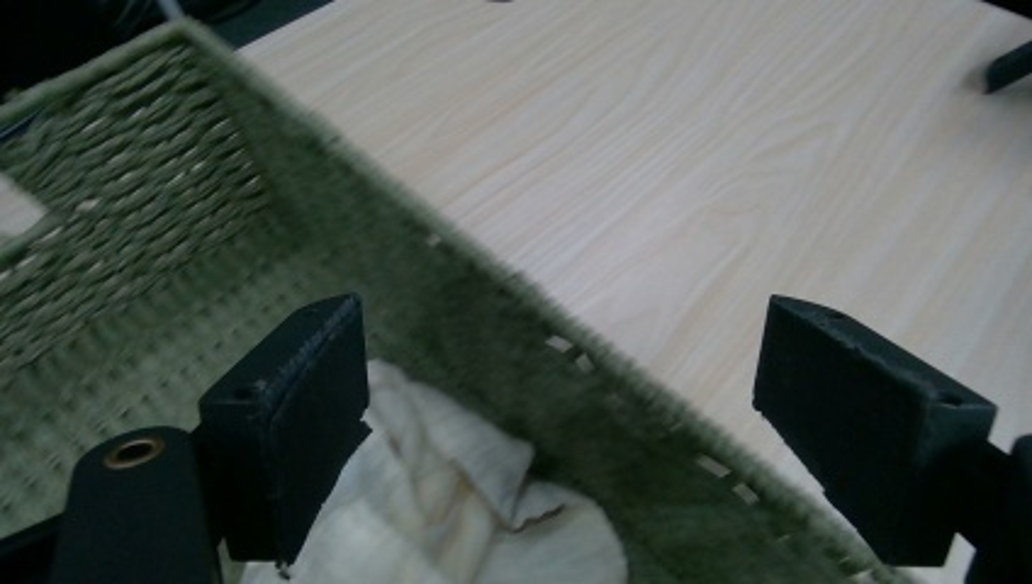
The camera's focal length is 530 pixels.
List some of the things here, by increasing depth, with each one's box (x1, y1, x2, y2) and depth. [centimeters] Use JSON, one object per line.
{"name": "white cloth", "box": [290, 363, 628, 584], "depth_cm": 21.2}
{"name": "green woven basket", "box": [0, 22, 901, 584], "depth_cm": 27.5}

